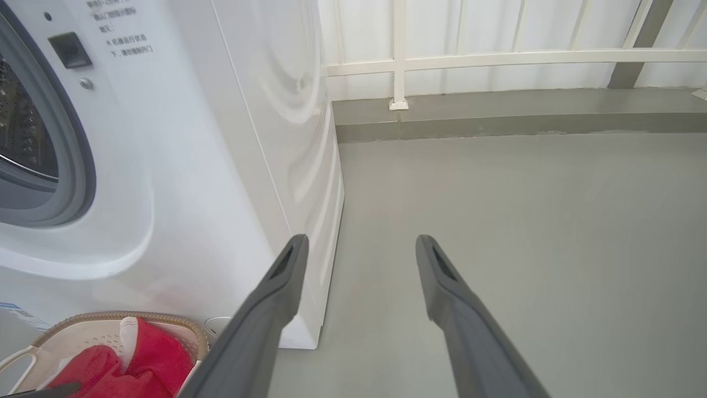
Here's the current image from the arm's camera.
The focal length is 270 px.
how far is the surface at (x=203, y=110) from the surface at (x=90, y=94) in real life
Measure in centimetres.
10.2 cm
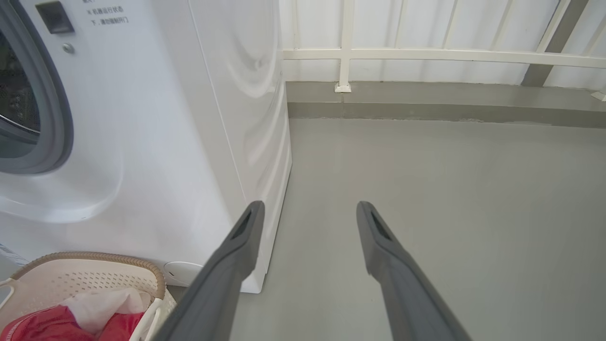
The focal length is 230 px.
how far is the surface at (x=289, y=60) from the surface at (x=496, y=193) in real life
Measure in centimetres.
97.7 cm
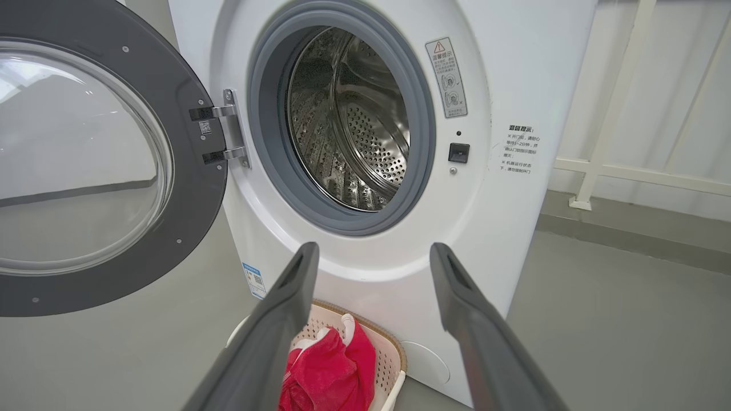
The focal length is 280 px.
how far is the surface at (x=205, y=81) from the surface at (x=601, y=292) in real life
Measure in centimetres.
107.0 cm
